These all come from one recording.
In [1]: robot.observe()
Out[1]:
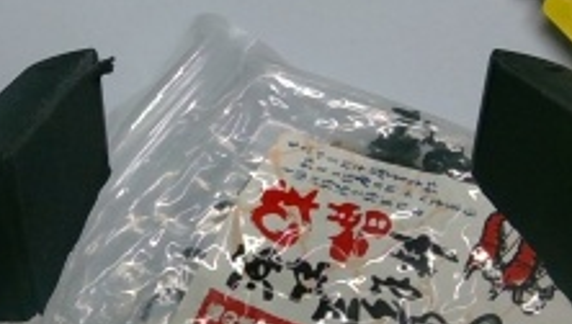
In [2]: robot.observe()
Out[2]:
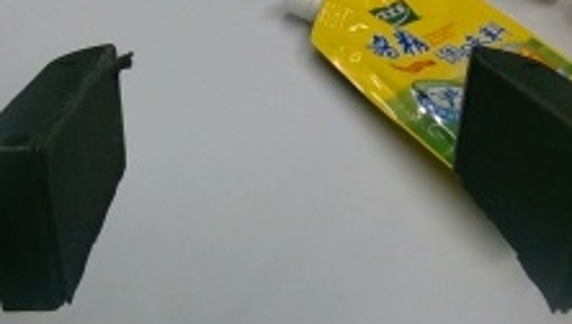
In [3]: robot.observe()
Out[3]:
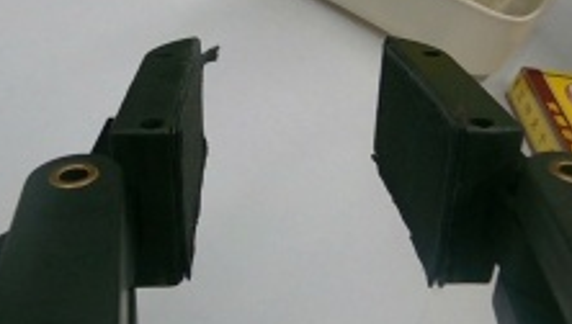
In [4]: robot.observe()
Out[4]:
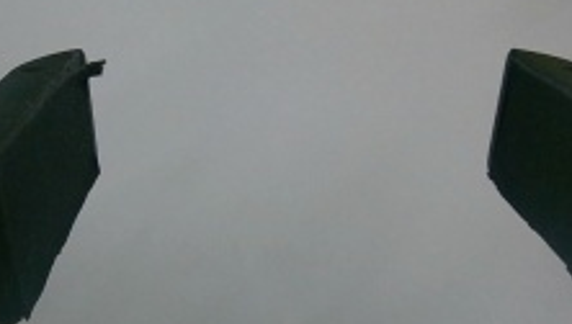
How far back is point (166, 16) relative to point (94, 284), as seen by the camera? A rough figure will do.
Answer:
3 inches
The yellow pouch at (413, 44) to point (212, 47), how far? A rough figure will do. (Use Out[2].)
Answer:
5 inches
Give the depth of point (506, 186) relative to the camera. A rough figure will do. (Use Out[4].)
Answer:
4 inches
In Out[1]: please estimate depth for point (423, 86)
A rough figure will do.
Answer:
11 inches
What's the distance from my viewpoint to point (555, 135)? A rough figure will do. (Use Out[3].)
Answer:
12 inches
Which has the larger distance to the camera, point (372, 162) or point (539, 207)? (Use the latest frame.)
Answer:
Point (372, 162)
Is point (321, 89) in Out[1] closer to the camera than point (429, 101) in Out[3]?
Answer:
No
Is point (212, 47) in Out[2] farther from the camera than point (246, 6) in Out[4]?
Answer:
Yes
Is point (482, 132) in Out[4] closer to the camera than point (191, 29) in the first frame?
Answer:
Yes
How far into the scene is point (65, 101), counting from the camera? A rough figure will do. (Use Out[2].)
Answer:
3 inches
